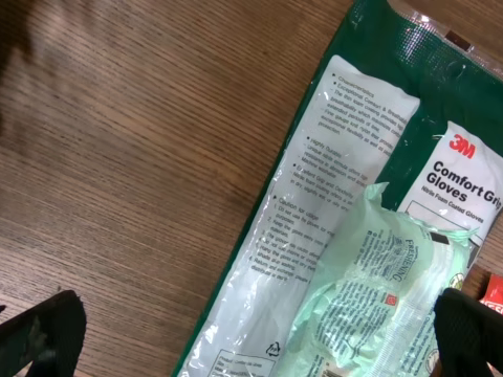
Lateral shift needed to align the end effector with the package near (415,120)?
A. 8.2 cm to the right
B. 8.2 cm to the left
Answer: A
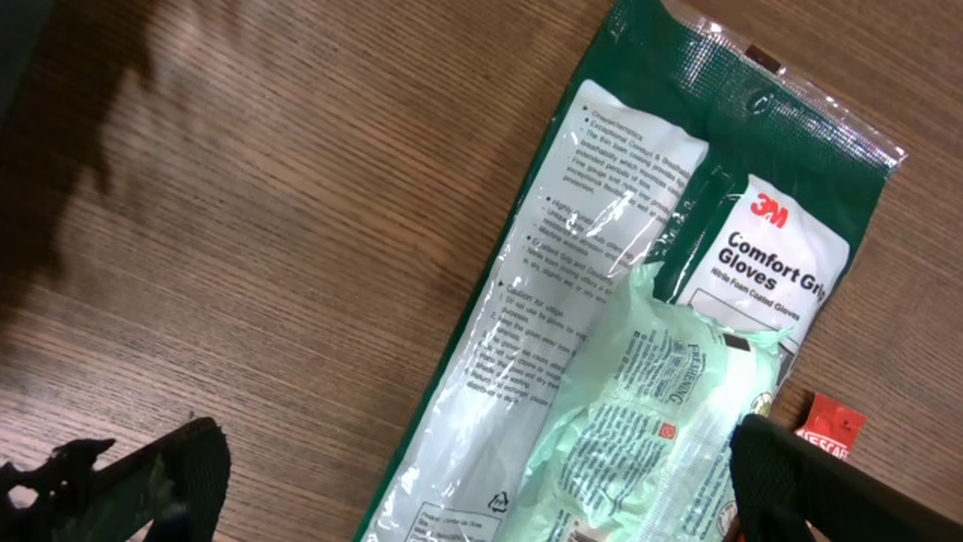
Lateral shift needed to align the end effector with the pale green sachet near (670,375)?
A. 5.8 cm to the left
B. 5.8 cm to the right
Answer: B
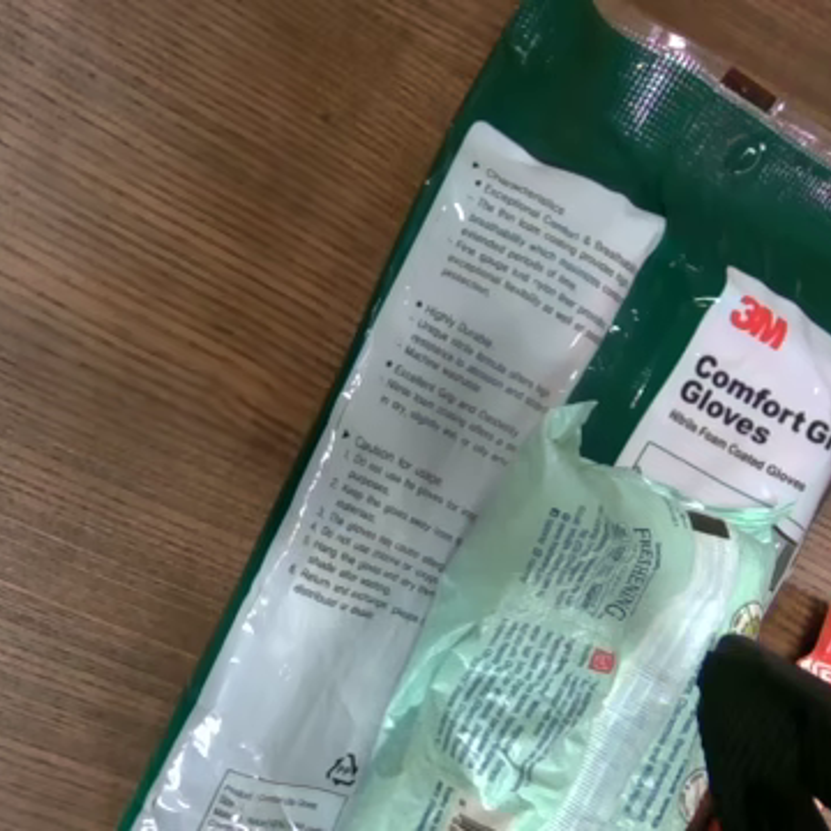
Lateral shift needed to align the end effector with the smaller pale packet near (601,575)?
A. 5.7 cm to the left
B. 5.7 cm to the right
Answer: B
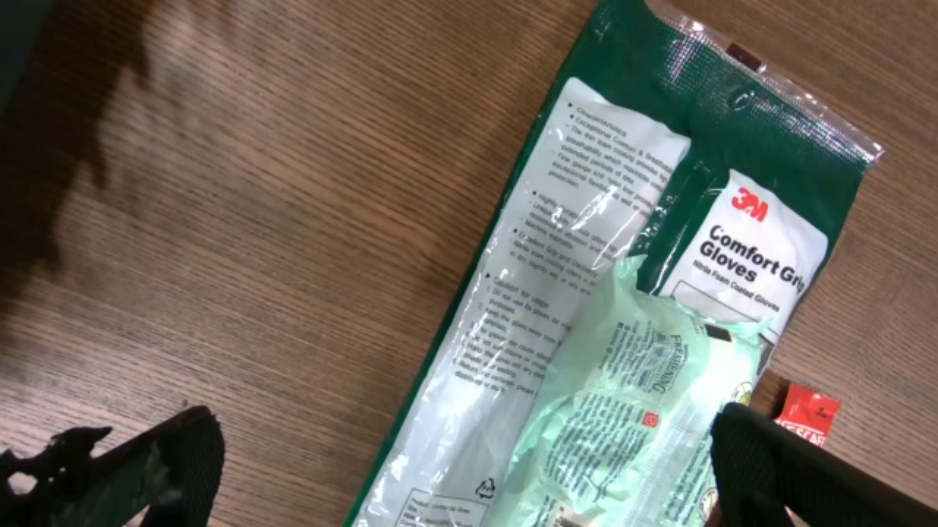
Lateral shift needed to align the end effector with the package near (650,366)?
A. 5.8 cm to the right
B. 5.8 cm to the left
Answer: A
